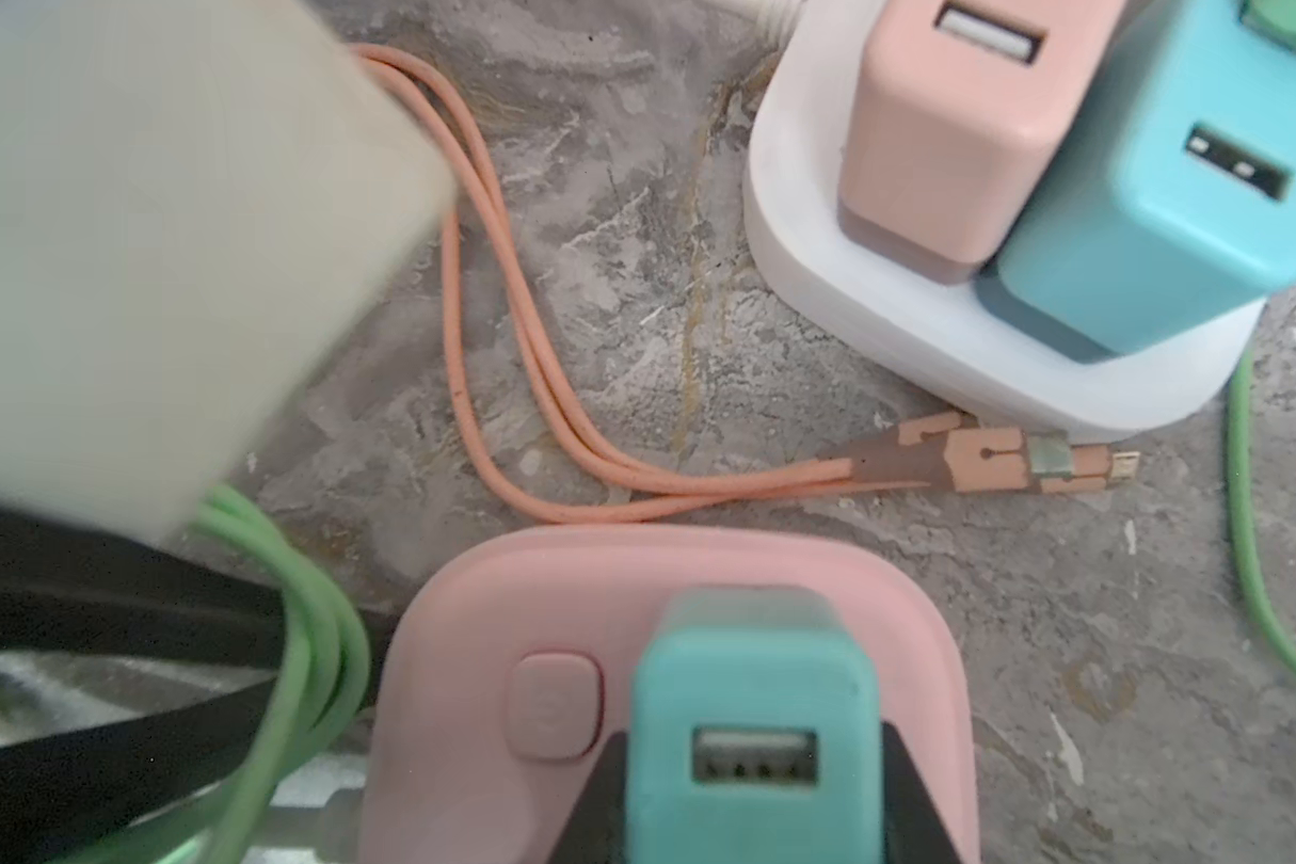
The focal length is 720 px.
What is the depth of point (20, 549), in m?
0.08
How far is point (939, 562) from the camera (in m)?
0.15
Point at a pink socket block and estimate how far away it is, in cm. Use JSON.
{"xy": [538, 612], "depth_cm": 11.8}
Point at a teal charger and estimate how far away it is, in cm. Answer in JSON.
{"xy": [758, 715], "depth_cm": 6.9}
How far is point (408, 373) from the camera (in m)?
0.15
